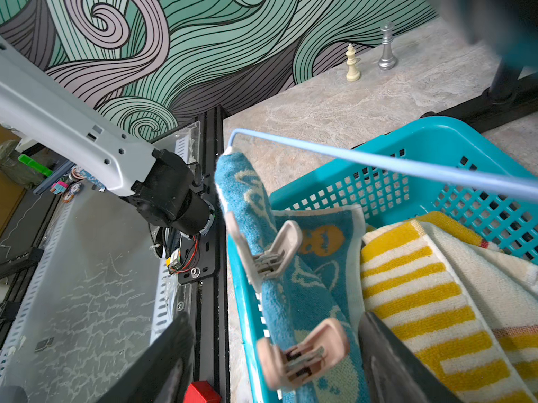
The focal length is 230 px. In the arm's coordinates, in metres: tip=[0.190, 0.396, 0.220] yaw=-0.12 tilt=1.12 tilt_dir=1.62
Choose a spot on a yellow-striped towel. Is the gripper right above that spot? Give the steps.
Yellow-striped towel: at (495, 346)
Going straight down, the gripper lands at: (333, 357)
Offset right in the picture ≈ 0.117 m
Offset up in the picture ≈ 0.000 m
Picture right, in the arm's axes = (cos(yaw), sin(yaw)) = (cos(-0.12), sin(-0.12)) = (0.993, -0.120)
Picture up, in the arm's axes = (-sin(yaw), cos(yaw)) = (0.120, 0.993)
Move = offset right × picture right + offset up × picture up = 0.117 × (0.993, -0.120) + 0.000 × (0.120, 0.993) = (0.116, -0.014) m
Target = tip + move = (0.190, 0.396) + (0.116, -0.014) = (0.306, 0.382) m
Length of the move = √(0.116² + (-0.014)²) = 0.117 m
Lined up (within 0.02 m)? 0.117 ≥ 0.02, so no
